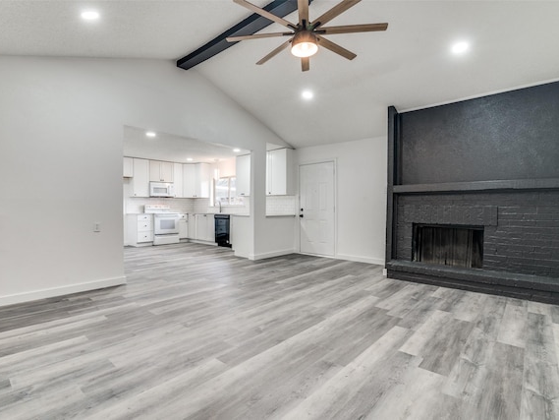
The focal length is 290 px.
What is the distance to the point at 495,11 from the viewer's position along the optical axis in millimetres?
2963

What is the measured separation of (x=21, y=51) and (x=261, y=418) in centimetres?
420

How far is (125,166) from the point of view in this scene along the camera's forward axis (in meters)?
7.74

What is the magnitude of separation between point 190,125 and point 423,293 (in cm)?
423

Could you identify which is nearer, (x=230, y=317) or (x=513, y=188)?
(x=230, y=317)

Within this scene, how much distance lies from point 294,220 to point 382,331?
442 centimetres

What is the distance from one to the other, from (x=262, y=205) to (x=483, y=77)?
159 inches

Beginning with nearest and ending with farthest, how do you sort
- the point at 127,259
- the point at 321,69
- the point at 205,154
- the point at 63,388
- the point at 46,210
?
the point at 63,388 < the point at 46,210 < the point at 321,69 < the point at 127,259 < the point at 205,154

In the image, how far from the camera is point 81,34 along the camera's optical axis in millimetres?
3014

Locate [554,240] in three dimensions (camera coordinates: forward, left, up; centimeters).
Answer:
(373, -339, -37)

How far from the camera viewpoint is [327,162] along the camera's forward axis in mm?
6402

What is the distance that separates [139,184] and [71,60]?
4.82 m

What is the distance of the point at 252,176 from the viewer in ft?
19.3

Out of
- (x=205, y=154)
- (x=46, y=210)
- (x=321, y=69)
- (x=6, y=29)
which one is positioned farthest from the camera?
(x=205, y=154)

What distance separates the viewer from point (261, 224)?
6092mm

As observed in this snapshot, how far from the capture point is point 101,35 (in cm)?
313

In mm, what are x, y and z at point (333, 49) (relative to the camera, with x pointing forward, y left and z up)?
(2723, -496, 1487)

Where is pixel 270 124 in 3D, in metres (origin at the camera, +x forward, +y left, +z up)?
(6.07, 0.20, 1.79)

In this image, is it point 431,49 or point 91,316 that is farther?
point 431,49

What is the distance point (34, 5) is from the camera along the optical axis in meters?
2.37

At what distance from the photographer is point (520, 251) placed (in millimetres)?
3928

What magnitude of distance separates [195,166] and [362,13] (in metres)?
6.72
